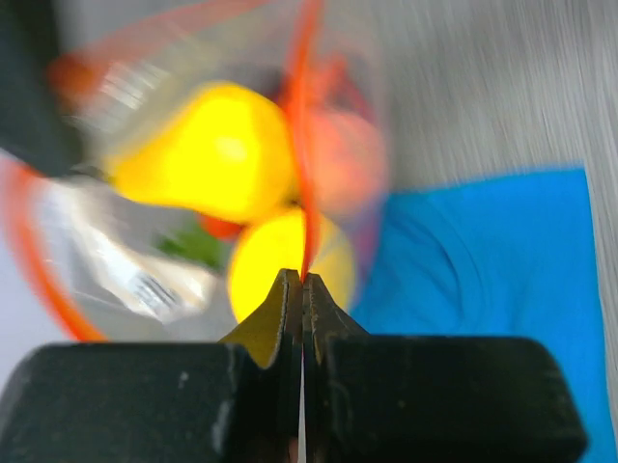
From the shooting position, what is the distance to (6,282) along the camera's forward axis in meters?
0.515

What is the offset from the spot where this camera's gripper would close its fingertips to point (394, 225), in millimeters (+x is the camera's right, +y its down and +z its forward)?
(70, -25, 152)

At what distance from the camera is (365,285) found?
12.53 inches

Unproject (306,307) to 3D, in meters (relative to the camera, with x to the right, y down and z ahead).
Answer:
(-0.001, 0.020, 0.105)

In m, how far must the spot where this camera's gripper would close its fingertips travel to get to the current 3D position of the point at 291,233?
0.035

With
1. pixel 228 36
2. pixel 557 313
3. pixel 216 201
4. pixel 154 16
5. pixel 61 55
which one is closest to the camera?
pixel 61 55

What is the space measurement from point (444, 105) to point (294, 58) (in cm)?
15.7

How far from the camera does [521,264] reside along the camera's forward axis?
0.870 feet

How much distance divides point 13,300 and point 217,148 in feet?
1.741

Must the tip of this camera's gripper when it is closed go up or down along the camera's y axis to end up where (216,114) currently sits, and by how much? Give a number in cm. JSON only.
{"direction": "up", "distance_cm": 7.0}

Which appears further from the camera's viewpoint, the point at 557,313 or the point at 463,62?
the point at 463,62

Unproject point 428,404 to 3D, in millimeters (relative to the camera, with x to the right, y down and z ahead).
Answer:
(10, 14, 31)

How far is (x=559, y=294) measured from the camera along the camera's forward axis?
0.254m

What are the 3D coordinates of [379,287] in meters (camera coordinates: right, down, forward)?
(0.057, 0.045, 0.312)

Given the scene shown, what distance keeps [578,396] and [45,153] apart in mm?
323

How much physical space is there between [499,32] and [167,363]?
1.114 feet

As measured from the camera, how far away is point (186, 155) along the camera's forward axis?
0.161 m

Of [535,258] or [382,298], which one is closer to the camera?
[535,258]

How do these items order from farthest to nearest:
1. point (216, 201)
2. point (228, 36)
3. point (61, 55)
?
point (228, 36)
point (216, 201)
point (61, 55)

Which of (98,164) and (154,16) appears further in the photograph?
(154,16)

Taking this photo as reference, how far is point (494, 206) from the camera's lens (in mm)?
272

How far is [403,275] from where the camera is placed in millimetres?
301

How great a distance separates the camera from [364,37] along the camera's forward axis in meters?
0.337

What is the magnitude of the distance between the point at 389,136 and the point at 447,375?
31.7cm

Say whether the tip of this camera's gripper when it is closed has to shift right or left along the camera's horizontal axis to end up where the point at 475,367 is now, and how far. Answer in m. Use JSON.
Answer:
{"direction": "right", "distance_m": 0.018}

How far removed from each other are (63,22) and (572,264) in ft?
0.993

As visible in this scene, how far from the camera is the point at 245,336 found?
84mm
